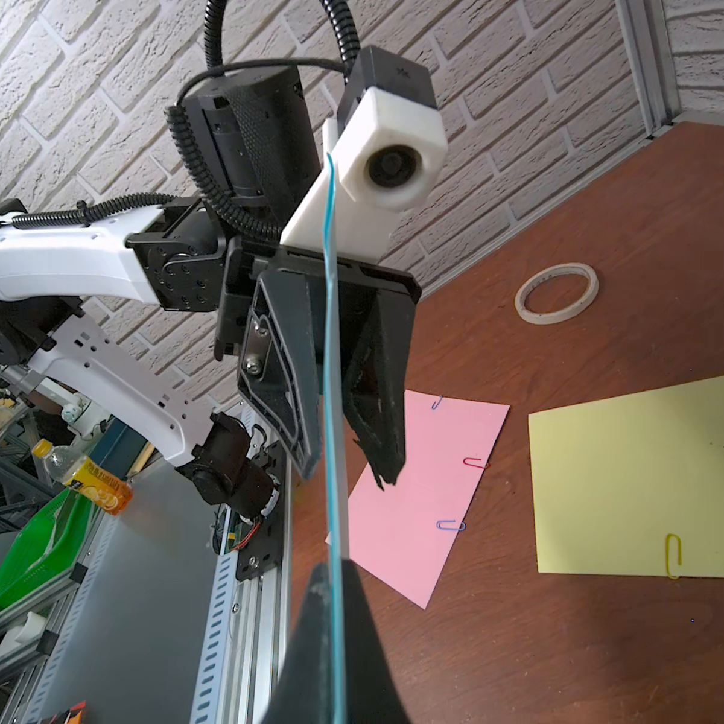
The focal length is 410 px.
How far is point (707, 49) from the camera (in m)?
0.523
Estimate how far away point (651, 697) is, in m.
0.244
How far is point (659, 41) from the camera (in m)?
0.569
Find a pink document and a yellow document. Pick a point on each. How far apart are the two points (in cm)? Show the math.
Pink document: at (423, 495), depth: about 43.4 cm
Yellow document: at (705, 477), depth: about 29.6 cm
Gap in the image plane: about 18.5 cm
Depth gap = 43.4 - 29.6 = 13.8 cm
Straight-line distance = sqrt(gap in the image plane^2 + depth gap^2) = sqrt(18.5^2 + 13.8^2) = 23.1 cm
